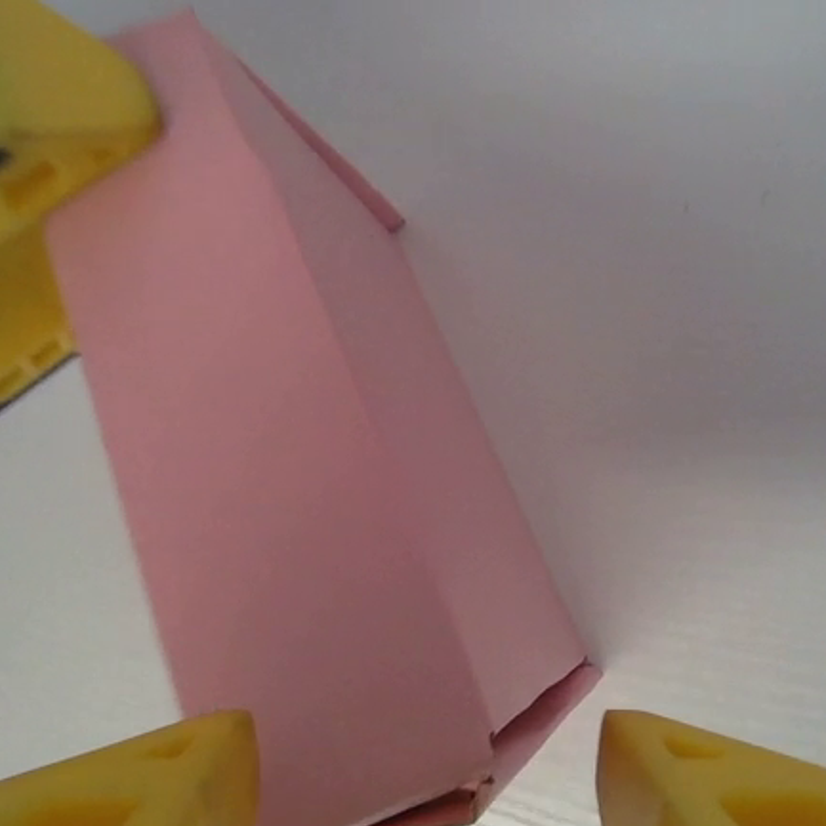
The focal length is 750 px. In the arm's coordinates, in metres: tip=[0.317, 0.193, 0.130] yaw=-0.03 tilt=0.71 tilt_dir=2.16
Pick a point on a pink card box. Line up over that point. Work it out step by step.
Pink card box: at (292, 477)
Spot straight below the gripper: (500, 703)
Offset right in the image ≈ -0.036 m
Offset up in the image ≈ 0.036 m
Image right, in the arm's axes = (cos(yaw), sin(yaw)) = (cos(-0.03), sin(-0.03)) = (1.000, -0.030)
Image up, in the arm's axes = (-sin(yaw), cos(yaw)) = (0.030, 1.000)
Move = offset right × image right + offset up × image up = -0.036 × (1.000, -0.030) + 0.036 × (0.030, 1.000) = (-0.035, 0.037) m
Goal = tip + move = (0.317, 0.193) + (-0.035, 0.037) = (0.282, 0.230) m
Distance to move = √((-0.035)² + 0.037²) = 0.051 m
Already lined up (within 0.02 m)? 0.051 ≥ 0.02, so no
